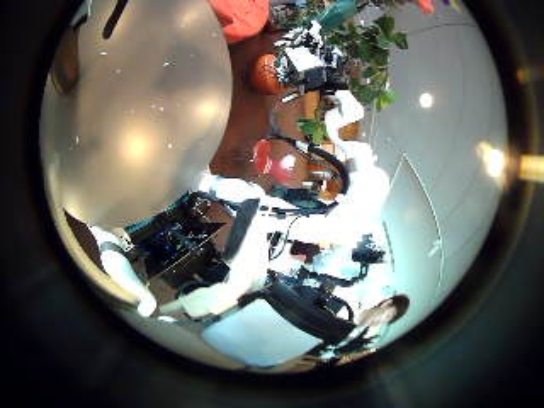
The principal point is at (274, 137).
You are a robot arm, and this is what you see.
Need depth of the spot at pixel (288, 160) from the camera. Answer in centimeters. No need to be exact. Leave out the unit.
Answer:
175
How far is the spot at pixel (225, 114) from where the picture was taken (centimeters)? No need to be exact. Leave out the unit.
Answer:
57
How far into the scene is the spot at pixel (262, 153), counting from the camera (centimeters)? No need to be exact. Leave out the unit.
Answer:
168
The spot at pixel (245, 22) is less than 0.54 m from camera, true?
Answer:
no
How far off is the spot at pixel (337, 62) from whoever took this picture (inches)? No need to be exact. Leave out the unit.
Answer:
9
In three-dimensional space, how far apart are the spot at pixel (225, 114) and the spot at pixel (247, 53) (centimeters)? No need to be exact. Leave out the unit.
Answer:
181
